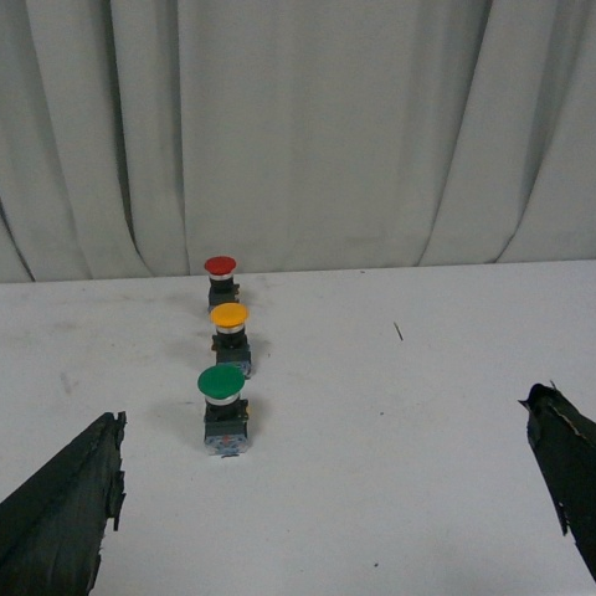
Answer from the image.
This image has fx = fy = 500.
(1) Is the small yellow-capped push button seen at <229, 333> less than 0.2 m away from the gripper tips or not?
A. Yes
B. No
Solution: B
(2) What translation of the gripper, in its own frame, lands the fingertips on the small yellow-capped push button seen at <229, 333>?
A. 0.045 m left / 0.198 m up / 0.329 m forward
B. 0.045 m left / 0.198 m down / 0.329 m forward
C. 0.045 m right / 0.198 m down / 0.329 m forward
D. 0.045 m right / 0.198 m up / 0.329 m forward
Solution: B
